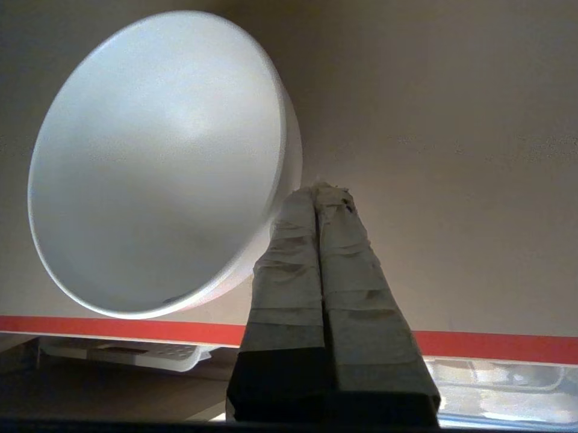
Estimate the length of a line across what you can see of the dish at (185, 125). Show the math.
True size: about 11.6 cm
Edges: (86, 307), (239, 27)
Apparent size = sqrt((239 - 86)^2 + (307 - 27)^2) = 319 px
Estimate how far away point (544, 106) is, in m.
0.154
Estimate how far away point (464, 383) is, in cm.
31.6
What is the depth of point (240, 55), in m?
0.151
